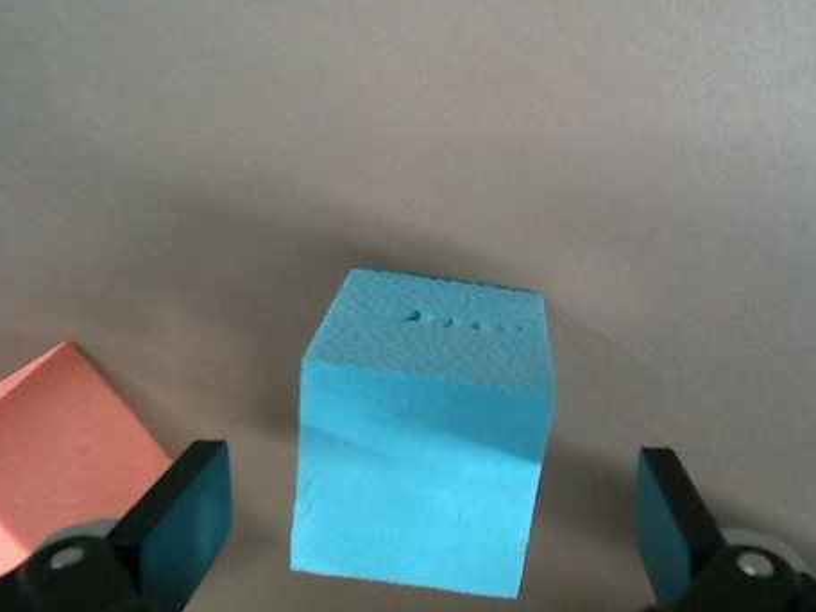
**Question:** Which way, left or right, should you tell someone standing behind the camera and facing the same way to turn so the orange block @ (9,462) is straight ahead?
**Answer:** left

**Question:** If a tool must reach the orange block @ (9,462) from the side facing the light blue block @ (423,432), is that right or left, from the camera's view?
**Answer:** right

